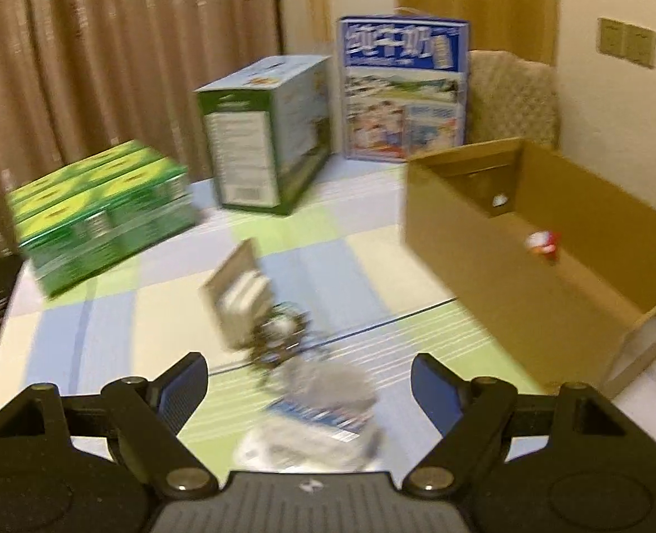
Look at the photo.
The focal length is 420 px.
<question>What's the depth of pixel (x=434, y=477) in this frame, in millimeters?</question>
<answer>62 mm</answer>
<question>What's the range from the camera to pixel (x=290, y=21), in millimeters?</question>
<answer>1224 mm</answer>
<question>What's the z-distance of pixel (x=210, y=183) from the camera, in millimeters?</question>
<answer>735 mm</answer>
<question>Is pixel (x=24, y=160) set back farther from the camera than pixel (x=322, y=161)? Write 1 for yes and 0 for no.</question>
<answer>1</answer>
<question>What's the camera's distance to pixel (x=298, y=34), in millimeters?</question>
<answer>1200 mm</answer>
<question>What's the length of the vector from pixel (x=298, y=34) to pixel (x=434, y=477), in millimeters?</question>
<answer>1389 mm</answer>
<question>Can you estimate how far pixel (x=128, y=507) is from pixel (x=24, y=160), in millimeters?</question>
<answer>1679 mm</answer>
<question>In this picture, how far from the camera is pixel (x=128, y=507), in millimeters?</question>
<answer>50 mm</answer>
